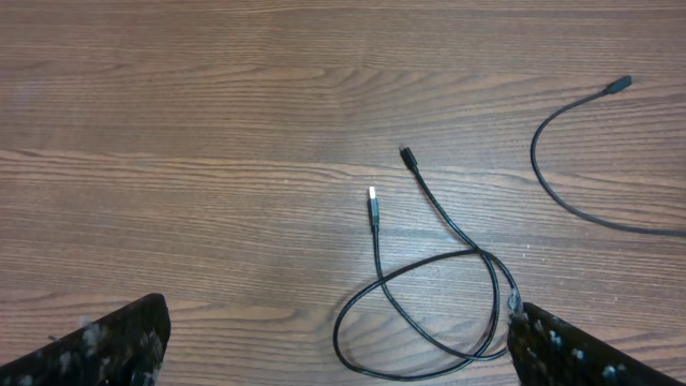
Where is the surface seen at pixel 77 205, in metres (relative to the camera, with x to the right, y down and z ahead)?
(-0.314, 0.014, 0.406)

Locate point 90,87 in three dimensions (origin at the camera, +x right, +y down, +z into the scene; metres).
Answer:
(-0.325, -0.136, 0.441)

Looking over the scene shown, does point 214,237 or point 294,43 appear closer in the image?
point 214,237

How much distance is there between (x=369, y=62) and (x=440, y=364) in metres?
0.349

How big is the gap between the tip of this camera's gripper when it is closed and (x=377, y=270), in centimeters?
28.2

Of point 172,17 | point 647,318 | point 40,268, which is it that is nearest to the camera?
point 647,318

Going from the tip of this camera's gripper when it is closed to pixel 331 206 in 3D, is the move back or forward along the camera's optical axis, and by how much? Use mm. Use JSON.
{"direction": "forward", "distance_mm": 295}

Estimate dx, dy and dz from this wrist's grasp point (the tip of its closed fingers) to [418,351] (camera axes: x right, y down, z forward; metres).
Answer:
(0.076, 0.126, 0.257)

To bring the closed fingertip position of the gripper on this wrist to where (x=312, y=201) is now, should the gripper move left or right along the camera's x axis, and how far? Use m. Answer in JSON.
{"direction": "left", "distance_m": 0.035}

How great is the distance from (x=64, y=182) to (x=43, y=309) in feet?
0.473

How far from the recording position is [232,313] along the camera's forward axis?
37.0 cm

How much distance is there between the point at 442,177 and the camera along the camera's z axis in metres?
0.392

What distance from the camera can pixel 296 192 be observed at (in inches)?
15.58

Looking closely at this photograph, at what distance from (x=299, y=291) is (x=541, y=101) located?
0.353 m

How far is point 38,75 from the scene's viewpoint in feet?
1.473

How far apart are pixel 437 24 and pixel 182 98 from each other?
333 mm

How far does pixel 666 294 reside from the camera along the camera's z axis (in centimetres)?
35.3

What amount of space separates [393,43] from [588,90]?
23.8 centimetres

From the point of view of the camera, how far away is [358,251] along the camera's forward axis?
1.239ft

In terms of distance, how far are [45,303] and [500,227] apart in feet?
1.662

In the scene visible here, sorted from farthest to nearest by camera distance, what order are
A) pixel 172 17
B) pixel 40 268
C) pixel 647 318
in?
pixel 172 17 > pixel 40 268 > pixel 647 318

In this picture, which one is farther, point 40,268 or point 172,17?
point 172,17

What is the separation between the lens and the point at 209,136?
0.417 meters

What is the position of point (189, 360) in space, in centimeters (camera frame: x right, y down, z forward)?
(-16.2, 17.5, 36.1)

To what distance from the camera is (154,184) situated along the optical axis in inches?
16.00

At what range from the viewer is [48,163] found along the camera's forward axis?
0.420 meters
